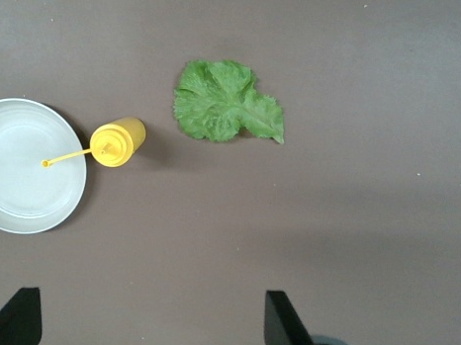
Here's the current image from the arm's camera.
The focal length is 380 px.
Q1. Suppose the lettuce leaf gets packed so it sits right over the yellow squeeze bottle seen at 118,141. In the photo, does the lettuce leaf move right or left?
A1. left

Q2. If the gripper were directly over the yellow squeeze bottle seen at 118,141 but should be over the lettuce leaf, which way should it shift to correct the error, right or left?
A2. right

